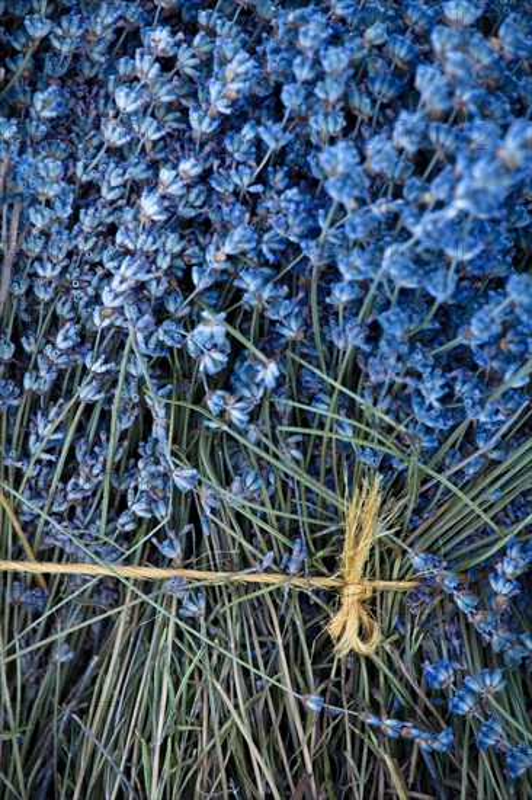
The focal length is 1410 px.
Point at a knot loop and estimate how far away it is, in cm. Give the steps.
Position in the image: (355, 585)
Edges: (345, 655), (365, 483)
Size in pixels = √((365 - 345)² + (655 - 483)²) = 173 px
True size ≈ 6.3 cm
Distance from the camera = focal length · true size / size in pixels = 1410 · 6.3 / 173 = 51.3 cm
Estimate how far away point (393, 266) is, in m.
0.454
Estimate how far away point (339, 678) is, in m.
0.529
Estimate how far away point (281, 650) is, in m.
0.527
